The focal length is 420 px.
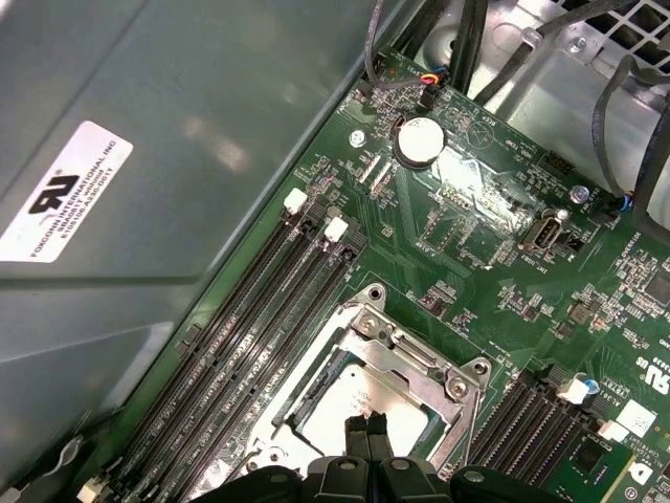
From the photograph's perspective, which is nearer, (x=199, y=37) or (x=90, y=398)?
(x=199, y=37)

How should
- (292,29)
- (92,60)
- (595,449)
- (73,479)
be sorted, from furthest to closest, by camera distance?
(73,479) > (595,449) > (292,29) > (92,60)

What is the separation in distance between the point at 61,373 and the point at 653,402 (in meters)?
0.23

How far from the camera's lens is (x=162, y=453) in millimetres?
183

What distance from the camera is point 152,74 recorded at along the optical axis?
0.08 metres

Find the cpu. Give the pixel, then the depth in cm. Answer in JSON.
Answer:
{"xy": [335, 393], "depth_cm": 17.4}

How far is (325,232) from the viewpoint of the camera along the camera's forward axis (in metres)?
0.17

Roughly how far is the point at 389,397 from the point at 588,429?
0.268 ft

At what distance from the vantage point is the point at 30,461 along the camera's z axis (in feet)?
0.49

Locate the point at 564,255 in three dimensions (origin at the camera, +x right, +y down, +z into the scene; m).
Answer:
(0.101, -0.001, 0.180)

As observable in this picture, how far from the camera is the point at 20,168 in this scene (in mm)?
65

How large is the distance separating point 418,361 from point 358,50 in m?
0.13

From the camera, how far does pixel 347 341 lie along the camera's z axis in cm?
17.6

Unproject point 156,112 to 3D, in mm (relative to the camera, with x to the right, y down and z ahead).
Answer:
(-37, -30, 86)

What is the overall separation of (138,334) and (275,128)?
3.79 inches

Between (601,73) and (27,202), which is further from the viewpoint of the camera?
(601,73)

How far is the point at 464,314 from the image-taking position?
181 mm

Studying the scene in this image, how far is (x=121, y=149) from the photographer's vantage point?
8.3 centimetres

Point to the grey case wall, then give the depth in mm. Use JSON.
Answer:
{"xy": [156, 125], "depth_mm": 89}
